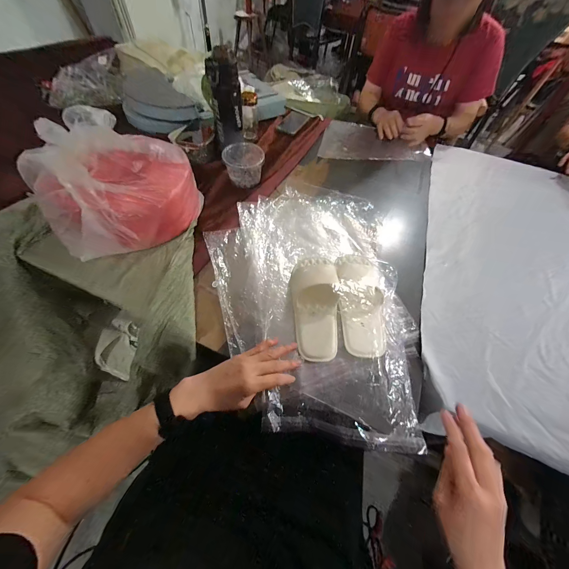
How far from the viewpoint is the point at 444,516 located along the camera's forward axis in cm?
29.6

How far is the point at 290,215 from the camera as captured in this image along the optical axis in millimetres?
626

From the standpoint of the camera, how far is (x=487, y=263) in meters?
0.61

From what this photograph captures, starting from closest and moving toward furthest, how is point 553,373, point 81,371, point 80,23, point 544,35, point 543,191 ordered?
point 553,373, point 81,371, point 543,191, point 544,35, point 80,23

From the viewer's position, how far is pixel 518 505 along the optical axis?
522mm

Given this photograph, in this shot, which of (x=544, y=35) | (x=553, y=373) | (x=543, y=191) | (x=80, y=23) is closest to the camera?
(x=553, y=373)

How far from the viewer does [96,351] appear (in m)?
0.69

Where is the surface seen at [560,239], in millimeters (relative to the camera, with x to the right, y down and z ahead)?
(746, -122, 658)

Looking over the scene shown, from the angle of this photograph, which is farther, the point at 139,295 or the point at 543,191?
the point at 543,191

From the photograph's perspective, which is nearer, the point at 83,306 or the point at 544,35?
the point at 83,306

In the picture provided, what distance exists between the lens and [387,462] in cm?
88.5

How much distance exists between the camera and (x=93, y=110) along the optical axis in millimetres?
462

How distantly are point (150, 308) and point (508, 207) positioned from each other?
3.371 ft

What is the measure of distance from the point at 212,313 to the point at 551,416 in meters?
0.65

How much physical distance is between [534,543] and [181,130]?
1.24 m

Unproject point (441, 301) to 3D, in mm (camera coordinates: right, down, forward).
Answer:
(354, 38, 549)

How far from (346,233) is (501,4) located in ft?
5.63

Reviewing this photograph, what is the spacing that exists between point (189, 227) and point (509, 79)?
2062 millimetres

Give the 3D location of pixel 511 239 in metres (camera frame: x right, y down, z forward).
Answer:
(0.617, -0.123, 0.661)

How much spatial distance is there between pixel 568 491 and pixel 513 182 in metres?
0.84

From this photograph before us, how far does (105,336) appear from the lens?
0.72 metres

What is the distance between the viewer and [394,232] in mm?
652

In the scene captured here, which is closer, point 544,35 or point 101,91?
point 101,91
